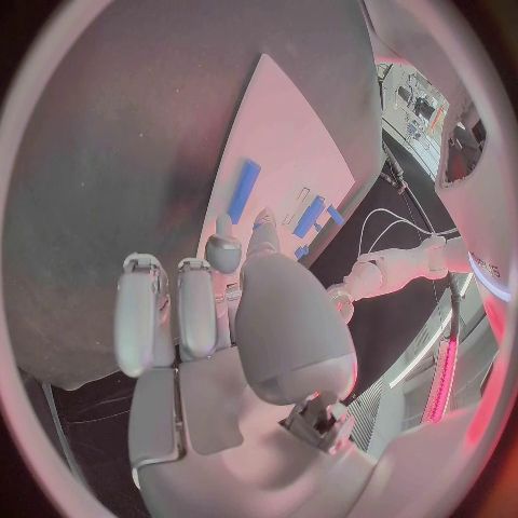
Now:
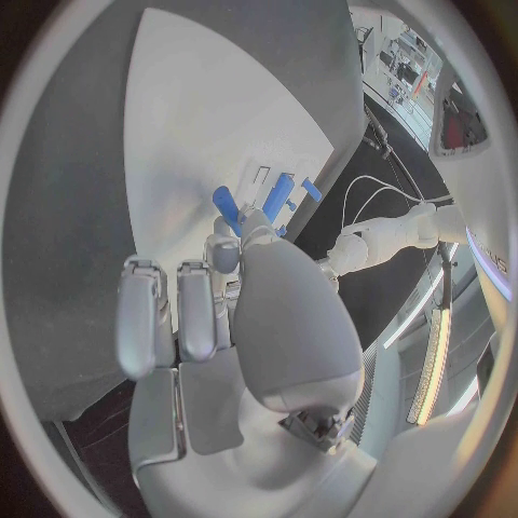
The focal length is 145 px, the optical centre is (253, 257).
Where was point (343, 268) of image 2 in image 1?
[358, 293]
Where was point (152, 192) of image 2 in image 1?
[233, 183]
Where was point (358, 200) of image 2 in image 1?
[374, 231]
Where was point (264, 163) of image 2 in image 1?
[303, 184]
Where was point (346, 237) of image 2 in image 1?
[362, 264]
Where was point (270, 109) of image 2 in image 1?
[315, 144]
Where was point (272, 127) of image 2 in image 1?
[314, 158]
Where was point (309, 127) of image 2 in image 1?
[338, 161]
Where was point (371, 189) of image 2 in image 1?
[387, 222]
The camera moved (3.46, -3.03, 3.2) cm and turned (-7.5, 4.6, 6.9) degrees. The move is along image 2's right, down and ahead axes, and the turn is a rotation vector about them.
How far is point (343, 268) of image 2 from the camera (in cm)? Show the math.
Match in image 1: (358, 293)
Lens distortion: too large to triangulate
Depth by eye ≈ 36.8 cm
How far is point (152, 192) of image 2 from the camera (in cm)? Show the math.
Match in image 1: (233, 183)
Lens distortion: too large to triangulate
Depth by eye ≈ 8.3 cm
